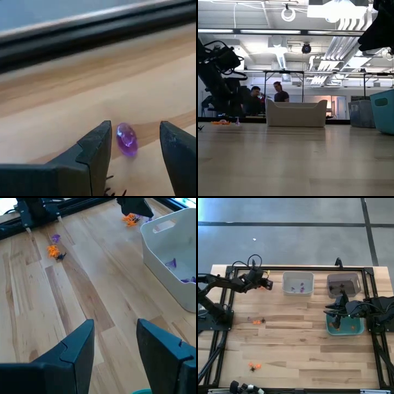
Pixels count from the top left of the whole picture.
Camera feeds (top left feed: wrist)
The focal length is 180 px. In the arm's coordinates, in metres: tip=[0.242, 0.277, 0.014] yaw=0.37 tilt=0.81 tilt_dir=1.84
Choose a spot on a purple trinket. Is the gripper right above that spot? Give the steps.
Purple trinket: at (127, 139)
Where the gripper would land: (132, 139)
Error right in the picture ≈ -0.004 m
Error up in the picture ≈ -0.001 m
Picture right, in the arm's axes = (cos(yaw), sin(yaw)) = (cos(0.37), sin(0.37)) = (0.932, 0.362)
Picture up, in the arm's axes = (-sin(yaw), cos(yaw)) = (-0.362, 0.932)
Move = error right × picture right + error up × picture up = -0.004 × (0.932, 0.362) + (-0.001) × (-0.362, 0.932) = (-0.003, -0.002) m
Target = tip + move = (0.242, 0.277) + (-0.003, -0.002) = (0.239, 0.275) m
Distance to move = √((-0.003)² + (-0.002)²) = 0.004 m
Lined up (within 0.02 m)? 0.004 < 0.02, so yes
